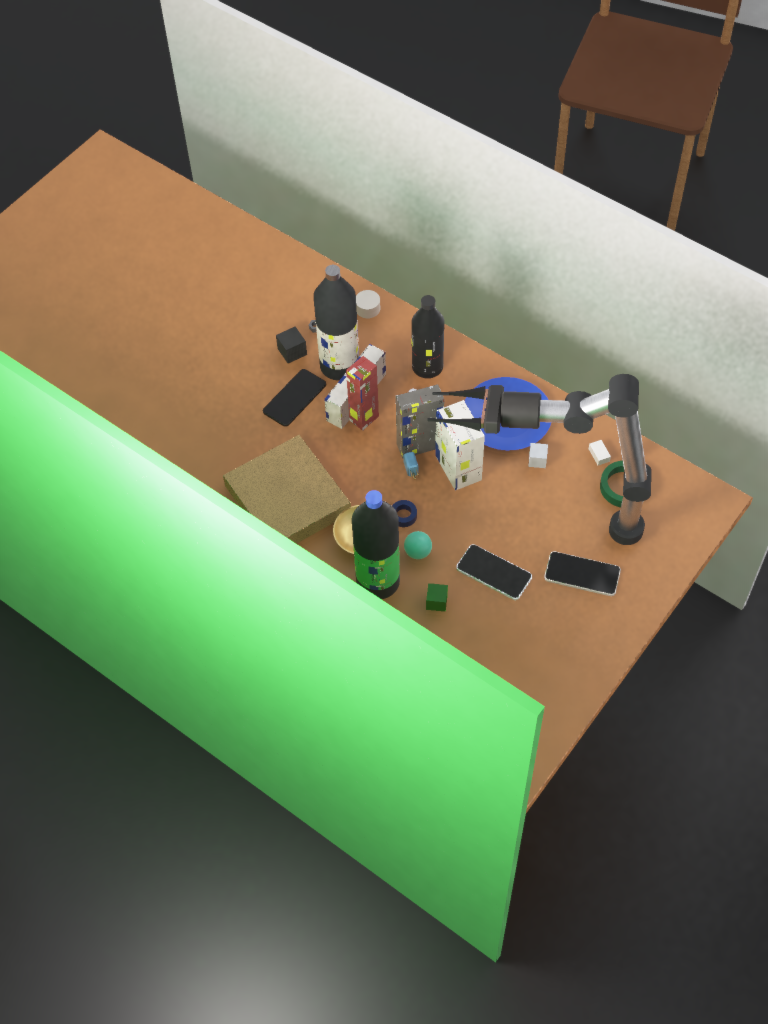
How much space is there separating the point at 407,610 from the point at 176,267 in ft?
3.43

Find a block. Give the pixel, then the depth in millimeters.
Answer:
[599,452], 3037 millimeters

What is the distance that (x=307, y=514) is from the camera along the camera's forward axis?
2943 millimetres

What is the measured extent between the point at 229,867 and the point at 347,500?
1.11 metres

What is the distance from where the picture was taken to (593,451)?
9.974ft

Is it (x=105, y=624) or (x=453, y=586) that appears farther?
(x=105, y=624)

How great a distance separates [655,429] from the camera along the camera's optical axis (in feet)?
11.61

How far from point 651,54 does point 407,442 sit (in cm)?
197.8

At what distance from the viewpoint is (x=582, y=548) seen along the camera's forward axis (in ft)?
9.64

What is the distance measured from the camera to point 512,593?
9.437 ft

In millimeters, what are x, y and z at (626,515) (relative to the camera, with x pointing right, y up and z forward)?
(481, -7, 2871)

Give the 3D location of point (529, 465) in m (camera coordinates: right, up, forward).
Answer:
(0.305, 0.098, 3.040)

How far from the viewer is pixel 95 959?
3.43 m

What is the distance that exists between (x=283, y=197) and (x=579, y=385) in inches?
37.19

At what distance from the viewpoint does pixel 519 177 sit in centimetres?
318.4

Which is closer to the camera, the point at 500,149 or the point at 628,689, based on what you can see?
the point at 500,149

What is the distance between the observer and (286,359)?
3.19 meters

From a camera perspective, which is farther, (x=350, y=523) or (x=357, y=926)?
(x=357, y=926)
